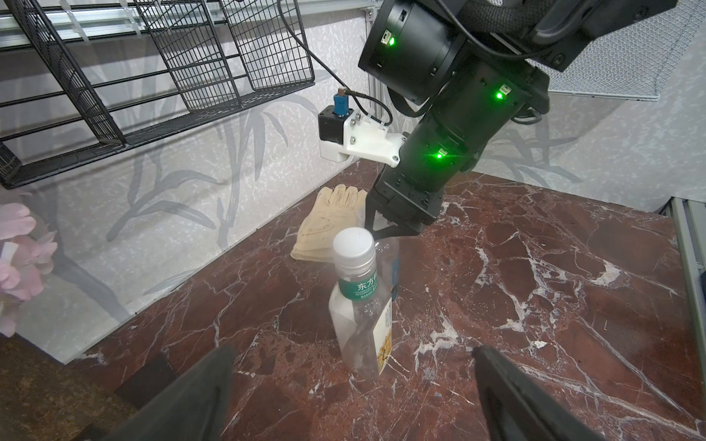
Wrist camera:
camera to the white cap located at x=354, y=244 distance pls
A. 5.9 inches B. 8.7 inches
B

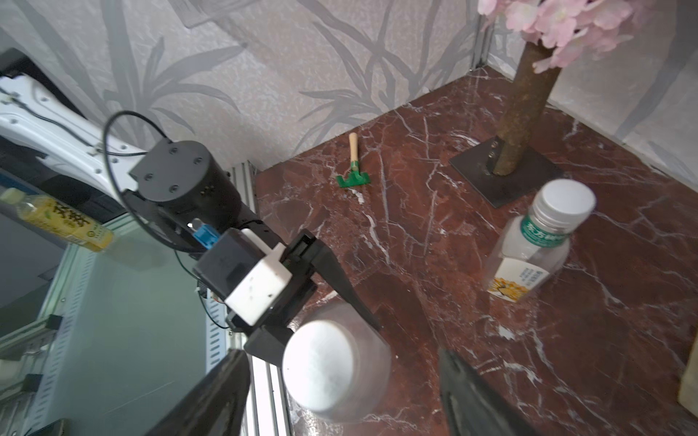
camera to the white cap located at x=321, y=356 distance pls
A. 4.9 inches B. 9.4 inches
A

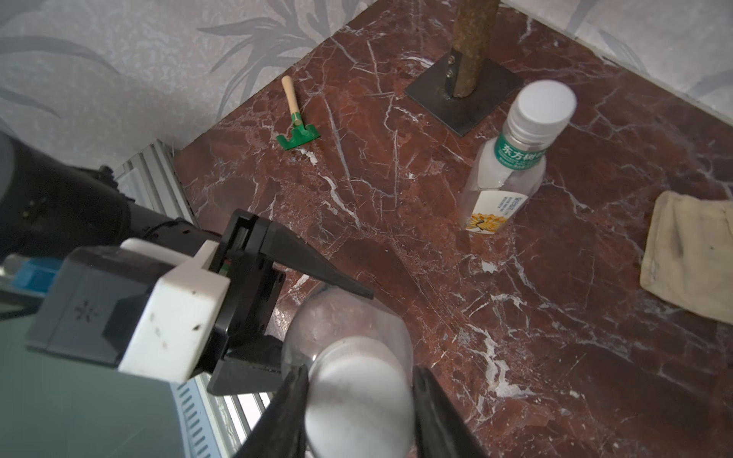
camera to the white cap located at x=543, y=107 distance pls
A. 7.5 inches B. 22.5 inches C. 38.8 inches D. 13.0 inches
A

